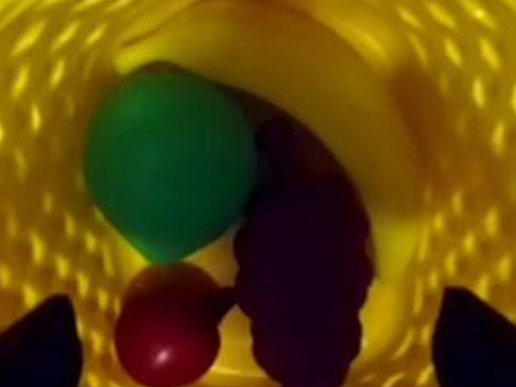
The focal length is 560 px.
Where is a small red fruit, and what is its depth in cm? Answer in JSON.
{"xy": [177, 303], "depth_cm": 22.4}
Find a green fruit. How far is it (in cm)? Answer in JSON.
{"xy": [169, 153], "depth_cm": 16.7}
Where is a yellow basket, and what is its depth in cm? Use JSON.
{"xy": [331, 12], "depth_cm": 19.8}
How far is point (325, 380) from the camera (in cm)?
17.4
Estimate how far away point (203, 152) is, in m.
0.170
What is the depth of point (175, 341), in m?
0.220
